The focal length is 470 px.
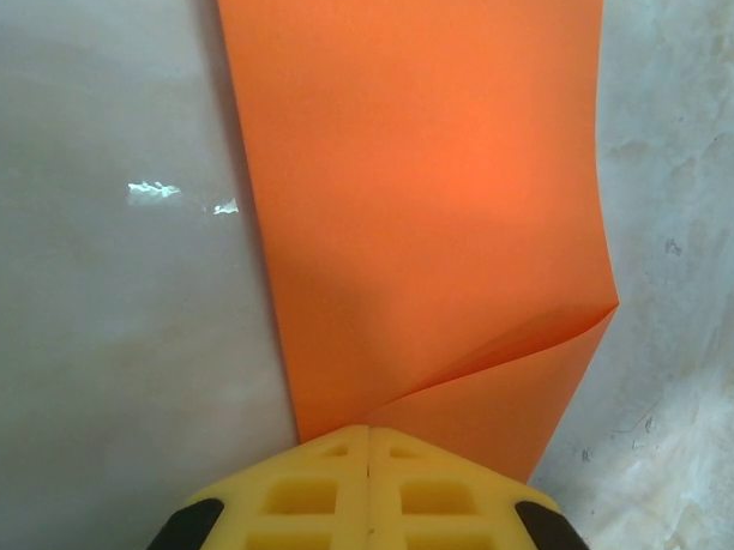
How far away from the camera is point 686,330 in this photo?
18.8 cm

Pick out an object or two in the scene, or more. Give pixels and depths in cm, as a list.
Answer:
- orange paper (421, 191): 9.3 cm
- pale table (109, 322): 6.5 cm

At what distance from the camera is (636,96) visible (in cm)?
13.3

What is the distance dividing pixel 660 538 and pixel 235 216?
252 mm

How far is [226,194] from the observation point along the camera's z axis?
0.232 ft

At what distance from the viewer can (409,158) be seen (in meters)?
0.090

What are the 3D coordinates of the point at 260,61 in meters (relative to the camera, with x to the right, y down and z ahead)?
(-0.016, -0.032, 0.070)

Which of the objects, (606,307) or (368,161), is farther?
(606,307)

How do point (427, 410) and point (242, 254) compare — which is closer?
point (242, 254)

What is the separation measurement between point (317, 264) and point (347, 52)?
3.6 centimetres

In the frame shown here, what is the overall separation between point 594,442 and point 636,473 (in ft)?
0.150

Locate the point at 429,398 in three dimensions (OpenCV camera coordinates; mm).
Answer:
(14, 27, 104)

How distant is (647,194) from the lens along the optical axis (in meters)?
0.148

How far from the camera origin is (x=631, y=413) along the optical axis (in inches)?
6.76

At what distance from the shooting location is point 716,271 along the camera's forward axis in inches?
7.72

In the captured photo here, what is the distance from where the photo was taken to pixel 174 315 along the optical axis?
0.070m

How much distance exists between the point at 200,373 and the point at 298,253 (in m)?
0.025

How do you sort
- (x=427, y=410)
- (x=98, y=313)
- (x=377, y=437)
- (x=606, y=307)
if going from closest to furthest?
1. (x=98, y=313)
2. (x=377, y=437)
3. (x=427, y=410)
4. (x=606, y=307)
